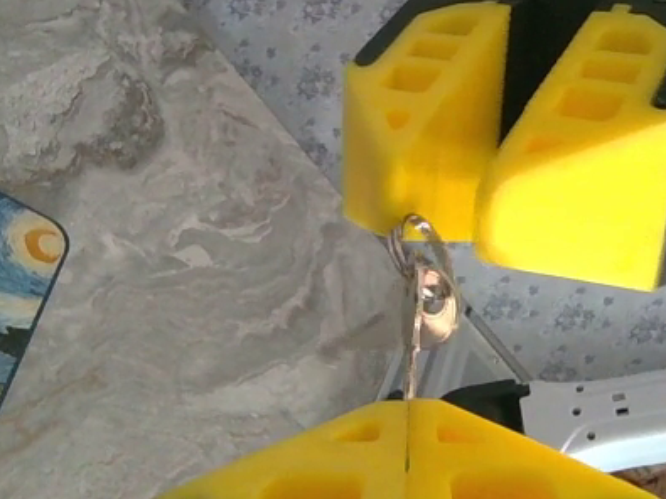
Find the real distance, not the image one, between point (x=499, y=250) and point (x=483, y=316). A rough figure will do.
73 cm

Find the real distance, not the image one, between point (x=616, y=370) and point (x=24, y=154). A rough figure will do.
67 cm

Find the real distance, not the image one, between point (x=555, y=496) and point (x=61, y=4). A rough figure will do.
60 cm

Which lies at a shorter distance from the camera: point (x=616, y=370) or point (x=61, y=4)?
point (x=61, y=4)

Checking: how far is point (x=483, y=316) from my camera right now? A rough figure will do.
81 cm

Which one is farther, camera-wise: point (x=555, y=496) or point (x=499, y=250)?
point (x=499, y=250)

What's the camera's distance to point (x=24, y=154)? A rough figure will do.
47 cm

